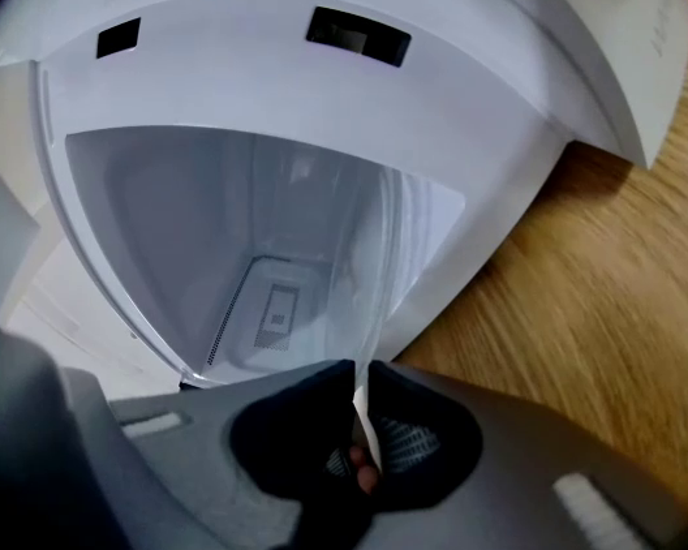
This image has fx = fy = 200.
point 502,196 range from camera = 0.054 metres
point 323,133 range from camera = 0.046 metres
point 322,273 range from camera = 0.403 metres
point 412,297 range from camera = 0.094 metres
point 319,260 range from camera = 0.408 metres
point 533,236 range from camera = 0.066 metres
